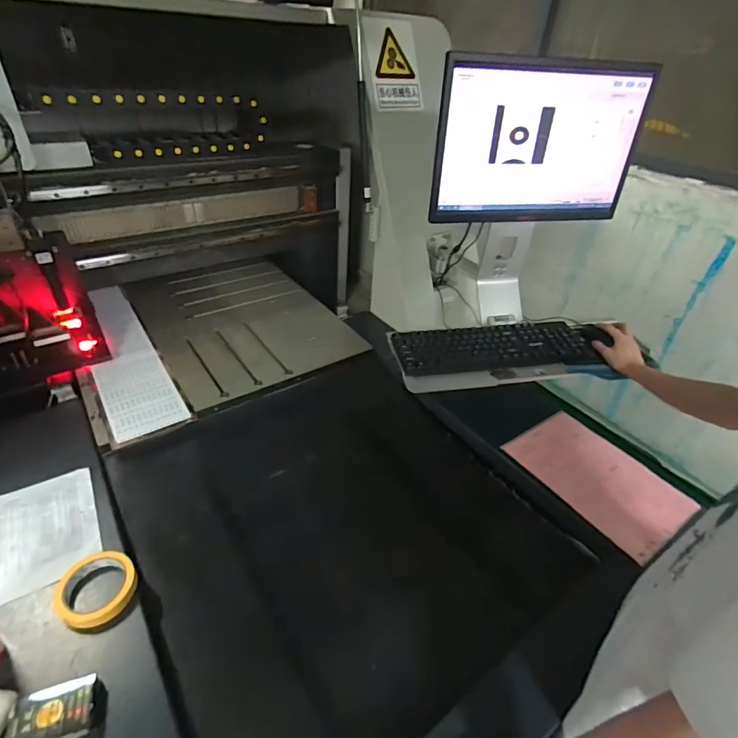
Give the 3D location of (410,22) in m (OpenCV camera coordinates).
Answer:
(0.101, -0.849, 1.071)

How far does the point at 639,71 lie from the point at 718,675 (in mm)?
990

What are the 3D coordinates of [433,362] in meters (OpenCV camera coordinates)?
(0.134, -0.014, 0.903)

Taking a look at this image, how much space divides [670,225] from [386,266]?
1041 millimetres

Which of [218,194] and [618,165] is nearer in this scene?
[618,165]

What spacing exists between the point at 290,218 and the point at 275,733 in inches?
48.39

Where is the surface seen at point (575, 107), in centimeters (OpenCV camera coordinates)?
(40.3, -51.0, 85.0)

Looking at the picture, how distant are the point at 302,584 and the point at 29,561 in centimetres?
41.5

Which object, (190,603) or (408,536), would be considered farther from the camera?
(408,536)

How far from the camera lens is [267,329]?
3.803 ft

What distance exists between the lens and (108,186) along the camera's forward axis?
1.041 meters

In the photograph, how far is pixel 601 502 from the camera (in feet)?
2.587

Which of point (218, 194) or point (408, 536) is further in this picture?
point (218, 194)

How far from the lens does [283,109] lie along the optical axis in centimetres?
145.1

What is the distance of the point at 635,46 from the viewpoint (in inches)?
60.05

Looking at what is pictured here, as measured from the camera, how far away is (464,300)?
1.289m

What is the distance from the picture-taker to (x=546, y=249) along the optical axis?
187.1 centimetres

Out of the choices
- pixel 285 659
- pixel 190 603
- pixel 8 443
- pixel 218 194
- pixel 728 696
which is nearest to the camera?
pixel 728 696

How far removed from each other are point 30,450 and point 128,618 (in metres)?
0.420

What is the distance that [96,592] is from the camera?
62.7 cm

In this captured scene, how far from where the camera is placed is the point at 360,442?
985mm

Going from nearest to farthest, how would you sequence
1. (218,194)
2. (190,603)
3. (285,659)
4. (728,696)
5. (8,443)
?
(728,696) → (285,659) → (190,603) → (8,443) → (218,194)

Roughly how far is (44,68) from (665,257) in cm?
186.5
